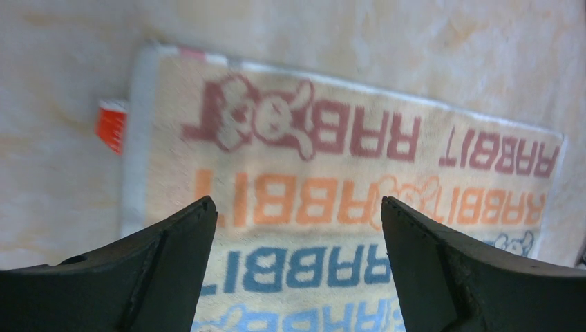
(1) What is the fingertip distance to the orange tag at (110, 124)?
Solution: 12.9 centimeters
